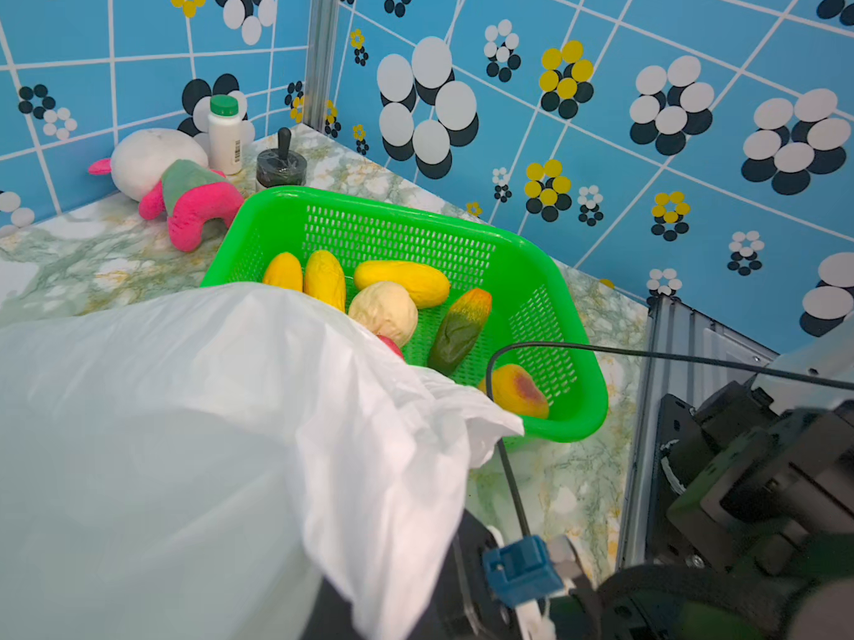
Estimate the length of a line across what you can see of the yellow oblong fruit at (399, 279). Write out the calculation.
True span ≈ 11.6 cm
Edge pixels: (357, 266), (448, 295)
Span in the image = sqrt((448 - 357)^2 + (295 - 266)^2) = 96 px
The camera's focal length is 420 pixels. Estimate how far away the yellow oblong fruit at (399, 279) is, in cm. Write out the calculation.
Distance from the camera = focal length * true span / span in the image = 420 * 11.6 / 96 = 50.8 cm
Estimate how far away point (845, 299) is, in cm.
55.1
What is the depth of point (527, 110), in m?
0.669
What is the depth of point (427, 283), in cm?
49.8
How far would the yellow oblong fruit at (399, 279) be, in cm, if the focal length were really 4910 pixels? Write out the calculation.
Distance from the camera = focal length * true span / span in the image = 4910 * 11.6 / 96 = 593.3 cm
